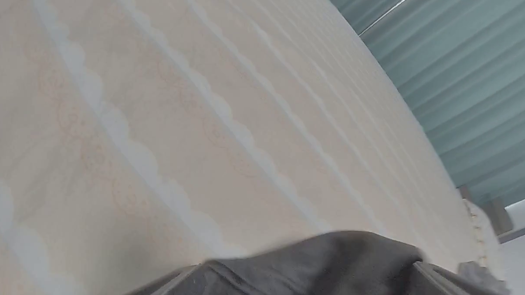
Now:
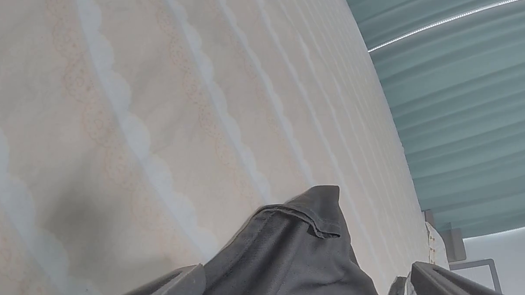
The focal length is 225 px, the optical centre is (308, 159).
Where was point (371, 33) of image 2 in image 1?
[359, 14]
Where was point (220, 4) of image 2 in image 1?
[124, 6]
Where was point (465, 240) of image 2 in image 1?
[508, 208]
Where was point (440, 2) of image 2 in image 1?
out of view
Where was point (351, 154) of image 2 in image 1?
[355, 147]
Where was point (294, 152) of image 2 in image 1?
[258, 166]
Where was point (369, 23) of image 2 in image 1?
[355, 5]
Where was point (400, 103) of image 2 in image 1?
[408, 79]
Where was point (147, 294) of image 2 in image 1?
on the gripper
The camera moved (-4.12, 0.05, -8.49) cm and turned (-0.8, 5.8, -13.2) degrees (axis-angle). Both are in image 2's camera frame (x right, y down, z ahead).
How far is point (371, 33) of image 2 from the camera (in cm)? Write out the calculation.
In image 1: (359, 14)
Lens distortion: too large to triangulate
Depth ≈ 132.6 cm
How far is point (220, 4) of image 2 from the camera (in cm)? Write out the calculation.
In image 1: (124, 6)
Lens distortion: too large to triangulate
Depth ≈ 20.2 cm
